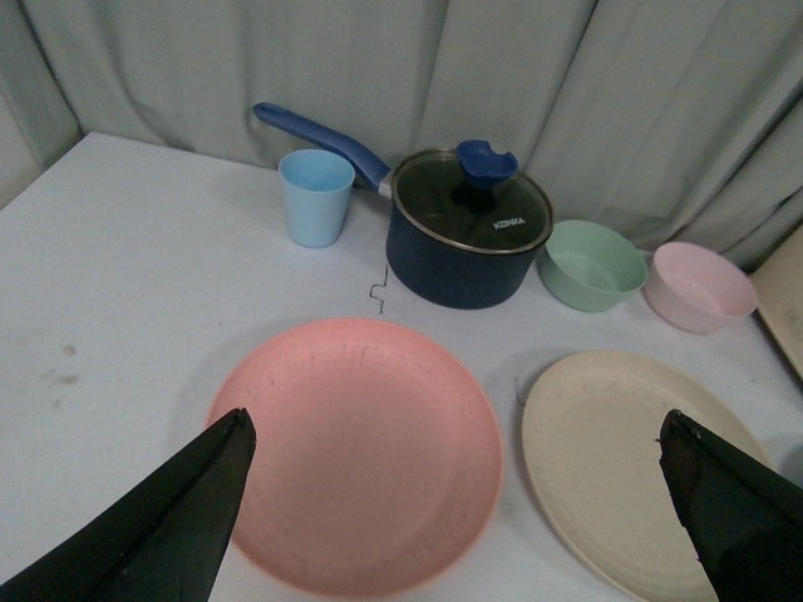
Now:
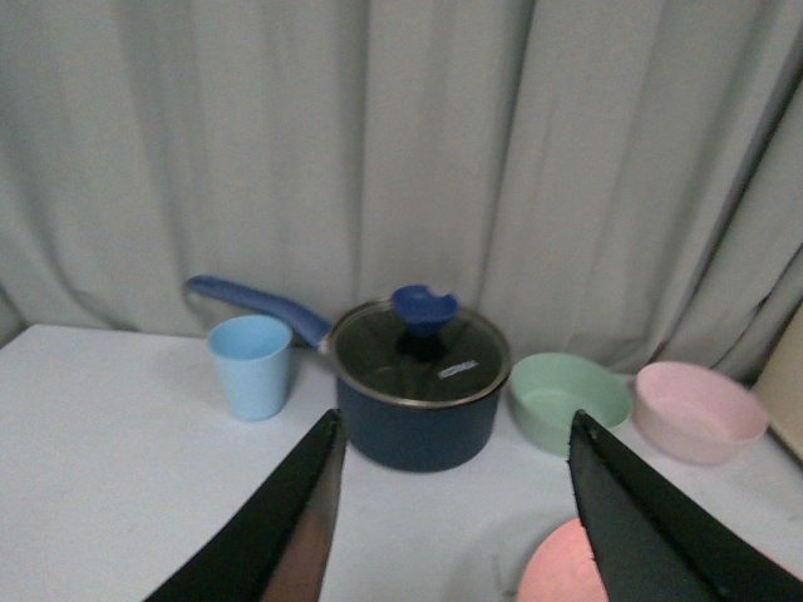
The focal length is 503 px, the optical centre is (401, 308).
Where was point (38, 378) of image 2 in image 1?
[107, 185]
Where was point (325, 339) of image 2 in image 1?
[386, 180]
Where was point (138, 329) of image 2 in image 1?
[195, 149]
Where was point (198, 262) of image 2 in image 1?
[264, 89]
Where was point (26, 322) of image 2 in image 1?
[85, 129]
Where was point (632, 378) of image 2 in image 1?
[651, 253]
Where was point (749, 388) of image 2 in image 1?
[748, 275]
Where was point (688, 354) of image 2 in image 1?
[703, 238]
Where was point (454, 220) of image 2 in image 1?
[524, 78]
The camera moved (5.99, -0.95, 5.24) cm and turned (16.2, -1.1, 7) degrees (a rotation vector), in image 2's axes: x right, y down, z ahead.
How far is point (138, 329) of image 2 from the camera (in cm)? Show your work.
Match in image 1: (195, 149)
Lens distortion: small
Corrected for the turn = (195, 149) rotated by (-16.2, 1.1, -7) degrees = (206, 321)
Shift in x = 206 - 138 = 68 px
Pixels from centre = 206 - 401 = -195 px
Depth = (focal length · move right - pixels from centre · move ahead) / shift = (503 · 5.99 - (-195) · 5.24) / 68 = (3012.97 - (-1021.8)) / 68 = 4034.77 / 68 = 59.3 cm
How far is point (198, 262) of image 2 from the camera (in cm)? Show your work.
Match in image 1: (264, 89)
Lens distortion: small
Corrected for the turn = (264, 89) rotated by (-16.2, 1.1, -7) degrees = (268, 260)
Shift in x = 268 - 198 = 70 px
Pixels from centre = 268 - 401 = -133 px
Depth = (focal length · move right - pixels from centre · move ahead) / shift = (503 · 5.99 - (-133) · 5.24) / 70 = (3012.97 - (-696.92)) / 70 = 3709.89 / 70 = 53.0 cm
